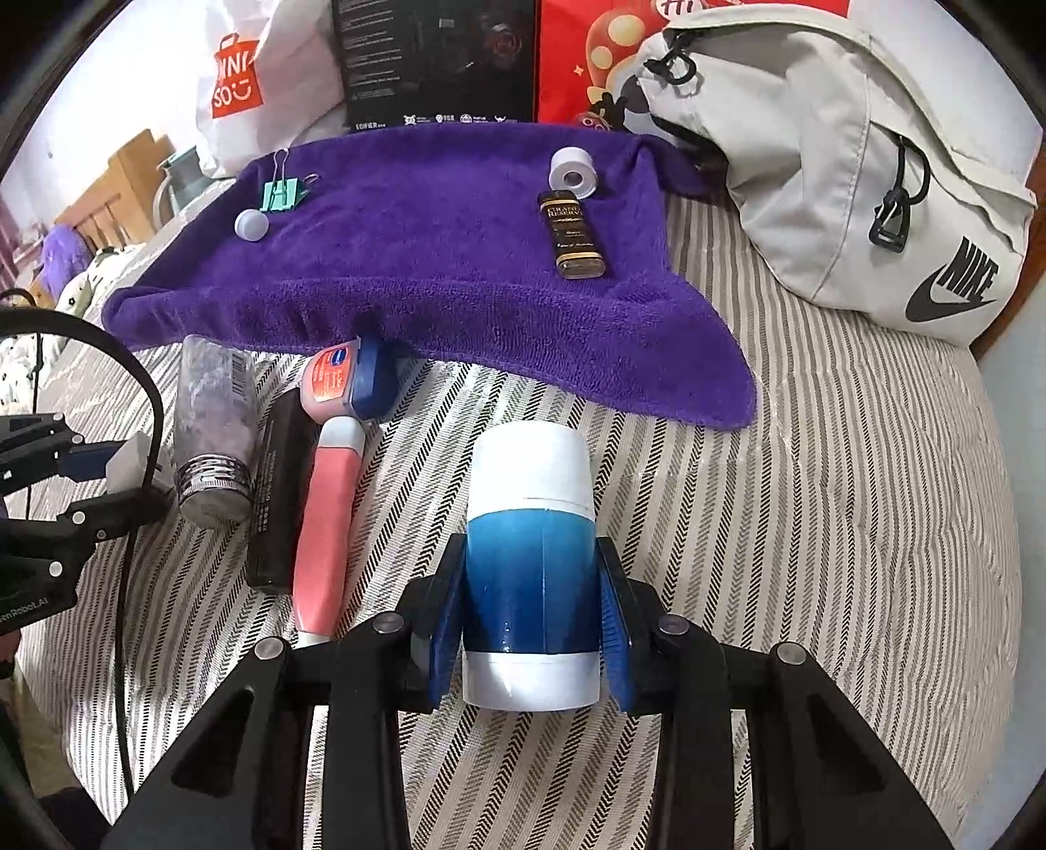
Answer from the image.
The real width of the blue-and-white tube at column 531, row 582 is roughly 3.3cm.
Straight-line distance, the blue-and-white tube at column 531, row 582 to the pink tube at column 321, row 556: 7.0cm.
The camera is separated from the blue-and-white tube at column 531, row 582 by 9.1cm.
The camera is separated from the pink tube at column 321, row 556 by 11.2cm.
